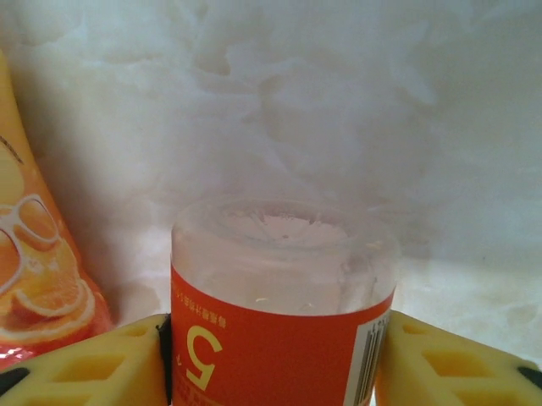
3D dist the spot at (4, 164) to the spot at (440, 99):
14.0 centimetres
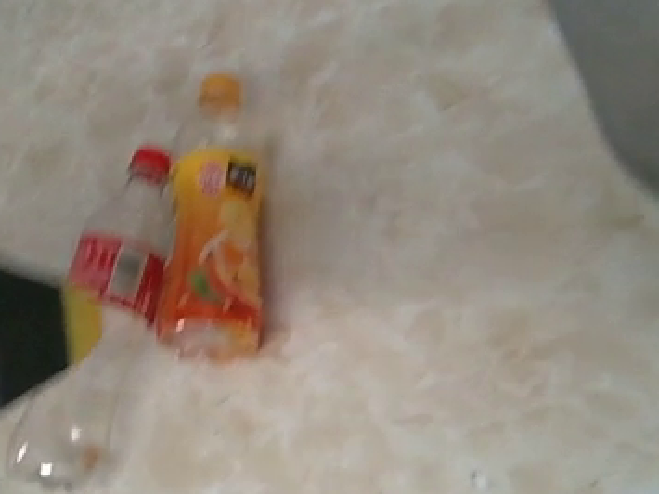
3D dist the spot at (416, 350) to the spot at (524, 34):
21.2 centimetres
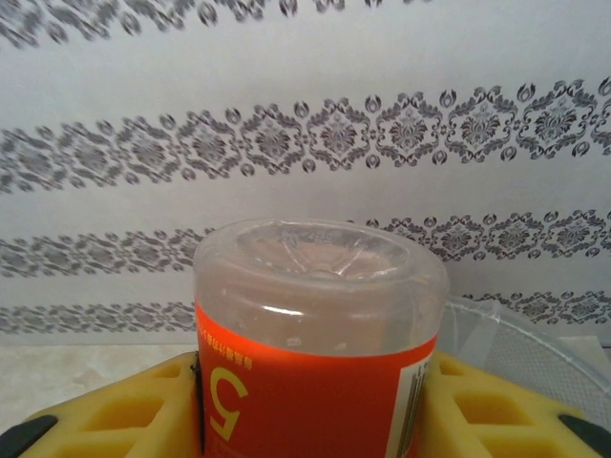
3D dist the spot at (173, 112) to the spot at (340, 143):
14.8 centimetres
